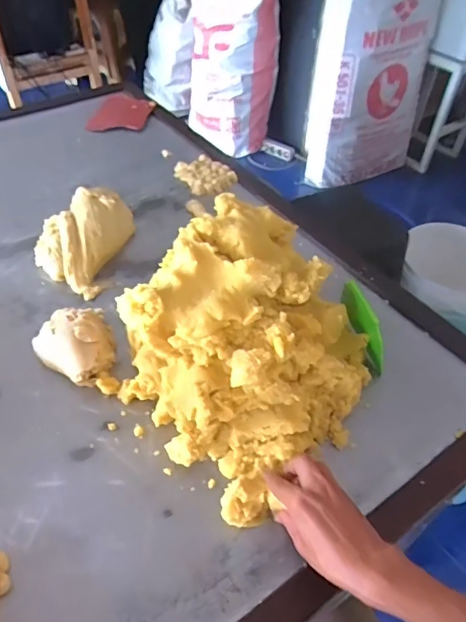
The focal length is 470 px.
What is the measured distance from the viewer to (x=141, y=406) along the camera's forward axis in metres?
0.608

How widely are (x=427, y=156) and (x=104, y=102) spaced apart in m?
1.703

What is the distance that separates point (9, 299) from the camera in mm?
732

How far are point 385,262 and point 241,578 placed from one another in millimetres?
995

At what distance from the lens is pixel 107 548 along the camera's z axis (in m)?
0.490

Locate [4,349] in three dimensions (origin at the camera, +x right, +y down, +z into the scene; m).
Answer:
(-0.324, 0.055, 0.667)

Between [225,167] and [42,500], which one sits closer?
[42,500]

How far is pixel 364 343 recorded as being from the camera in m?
0.623

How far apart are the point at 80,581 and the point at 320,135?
1.980 meters

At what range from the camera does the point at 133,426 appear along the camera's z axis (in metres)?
0.588

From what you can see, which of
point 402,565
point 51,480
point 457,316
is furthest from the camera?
point 457,316

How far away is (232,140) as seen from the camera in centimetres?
227.2

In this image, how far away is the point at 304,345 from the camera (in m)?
0.551

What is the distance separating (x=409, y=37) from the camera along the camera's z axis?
1.908 meters

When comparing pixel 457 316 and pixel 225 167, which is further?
pixel 457 316

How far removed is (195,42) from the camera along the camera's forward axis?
206.2 cm

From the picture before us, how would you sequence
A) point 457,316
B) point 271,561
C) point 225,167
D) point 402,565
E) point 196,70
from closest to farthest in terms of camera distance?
1. point 402,565
2. point 271,561
3. point 225,167
4. point 457,316
5. point 196,70

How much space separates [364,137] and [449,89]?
1.386 ft

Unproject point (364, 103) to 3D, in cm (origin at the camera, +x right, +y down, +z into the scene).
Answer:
(53.5, -84.1, 191.2)

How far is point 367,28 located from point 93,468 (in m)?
1.807

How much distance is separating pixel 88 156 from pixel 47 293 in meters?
0.394

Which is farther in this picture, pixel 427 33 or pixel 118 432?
pixel 427 33

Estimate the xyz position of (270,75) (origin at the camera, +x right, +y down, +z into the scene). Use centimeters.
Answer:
(17.3, -110.2, 220.3)
